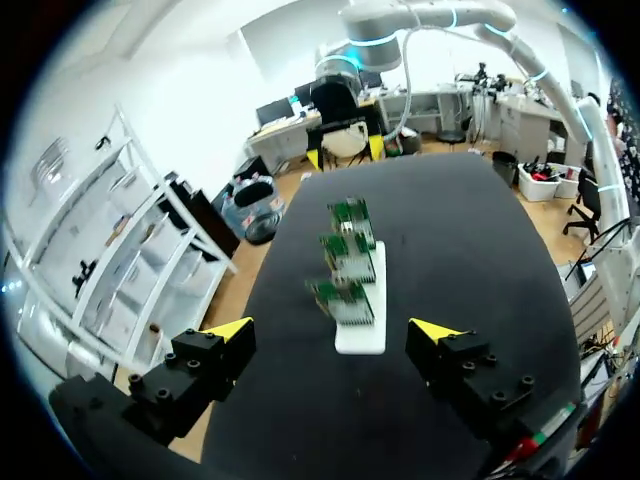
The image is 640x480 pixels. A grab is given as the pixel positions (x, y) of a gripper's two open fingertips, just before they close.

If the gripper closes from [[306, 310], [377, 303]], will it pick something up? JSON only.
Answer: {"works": false, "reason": "slips"}

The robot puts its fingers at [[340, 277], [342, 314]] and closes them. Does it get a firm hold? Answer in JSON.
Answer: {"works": true}

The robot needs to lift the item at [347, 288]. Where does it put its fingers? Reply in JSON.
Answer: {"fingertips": [[306, 300], [376, 290]]}

